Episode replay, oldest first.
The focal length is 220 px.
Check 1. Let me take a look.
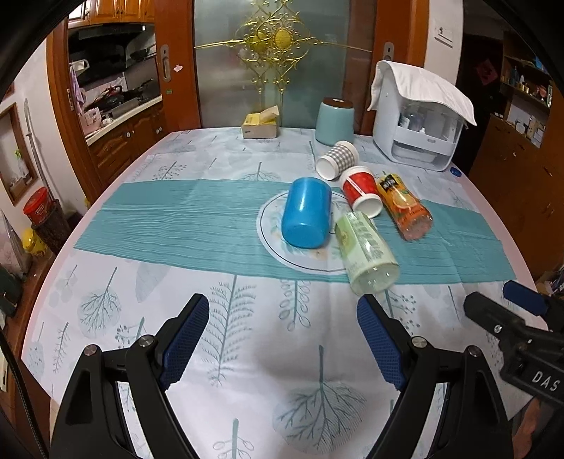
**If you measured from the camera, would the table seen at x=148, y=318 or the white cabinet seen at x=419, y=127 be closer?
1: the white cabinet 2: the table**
2

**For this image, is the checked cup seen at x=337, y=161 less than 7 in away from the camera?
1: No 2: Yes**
1

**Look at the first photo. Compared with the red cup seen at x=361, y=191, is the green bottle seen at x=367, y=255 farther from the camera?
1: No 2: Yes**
1

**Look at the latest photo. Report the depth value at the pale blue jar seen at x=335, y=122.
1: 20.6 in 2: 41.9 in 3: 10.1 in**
1

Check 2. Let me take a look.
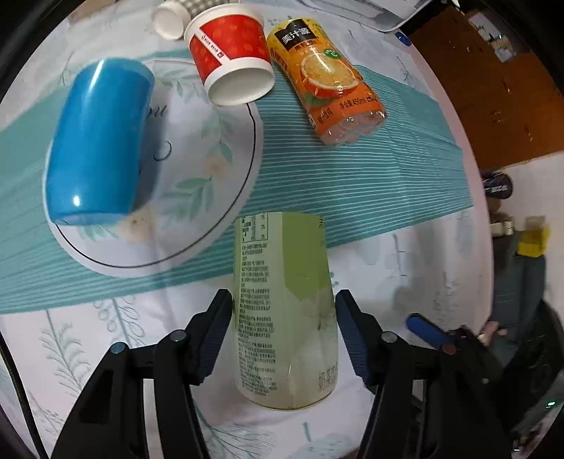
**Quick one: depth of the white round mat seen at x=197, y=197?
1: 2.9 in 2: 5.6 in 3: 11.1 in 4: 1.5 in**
2

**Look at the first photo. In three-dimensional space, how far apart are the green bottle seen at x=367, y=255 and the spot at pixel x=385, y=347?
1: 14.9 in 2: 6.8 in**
2

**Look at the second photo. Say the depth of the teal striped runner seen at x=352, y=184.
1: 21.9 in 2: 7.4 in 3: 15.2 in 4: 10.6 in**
2

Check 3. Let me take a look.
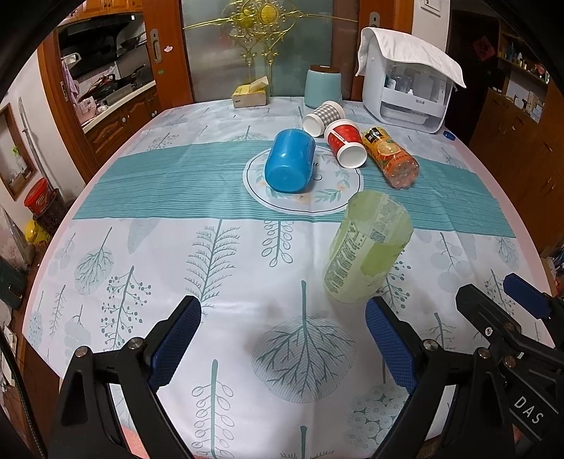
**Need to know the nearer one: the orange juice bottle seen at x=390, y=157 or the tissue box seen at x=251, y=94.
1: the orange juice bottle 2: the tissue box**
1

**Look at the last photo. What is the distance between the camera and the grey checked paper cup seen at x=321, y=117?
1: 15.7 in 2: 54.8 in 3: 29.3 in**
1

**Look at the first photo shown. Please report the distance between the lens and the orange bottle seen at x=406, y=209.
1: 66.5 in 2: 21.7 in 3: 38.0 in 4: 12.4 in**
4

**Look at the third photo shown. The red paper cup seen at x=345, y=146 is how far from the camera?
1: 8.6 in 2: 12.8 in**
2

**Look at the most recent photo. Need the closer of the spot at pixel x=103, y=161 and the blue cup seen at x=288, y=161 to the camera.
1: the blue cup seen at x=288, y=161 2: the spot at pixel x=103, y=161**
1

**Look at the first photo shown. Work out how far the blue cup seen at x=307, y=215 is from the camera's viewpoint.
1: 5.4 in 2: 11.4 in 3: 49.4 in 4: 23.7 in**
2

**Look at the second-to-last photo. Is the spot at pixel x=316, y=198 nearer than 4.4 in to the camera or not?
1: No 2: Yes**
1

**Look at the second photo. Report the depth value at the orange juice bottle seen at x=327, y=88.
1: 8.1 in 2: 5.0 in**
2

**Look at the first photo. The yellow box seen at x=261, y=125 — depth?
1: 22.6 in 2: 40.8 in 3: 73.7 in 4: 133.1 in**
1

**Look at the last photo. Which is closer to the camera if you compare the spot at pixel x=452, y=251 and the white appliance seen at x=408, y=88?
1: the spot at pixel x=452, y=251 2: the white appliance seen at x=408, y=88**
1

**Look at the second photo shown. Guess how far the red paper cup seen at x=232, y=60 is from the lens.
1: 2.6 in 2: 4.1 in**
2

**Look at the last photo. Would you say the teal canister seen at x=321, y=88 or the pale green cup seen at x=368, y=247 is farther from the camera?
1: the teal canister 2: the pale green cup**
1

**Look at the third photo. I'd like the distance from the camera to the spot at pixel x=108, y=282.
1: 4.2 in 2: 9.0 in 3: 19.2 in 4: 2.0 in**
2

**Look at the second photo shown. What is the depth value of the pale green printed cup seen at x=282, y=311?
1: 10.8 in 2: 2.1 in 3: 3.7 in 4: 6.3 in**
3

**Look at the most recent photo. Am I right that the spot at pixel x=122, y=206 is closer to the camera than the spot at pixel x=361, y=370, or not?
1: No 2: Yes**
1

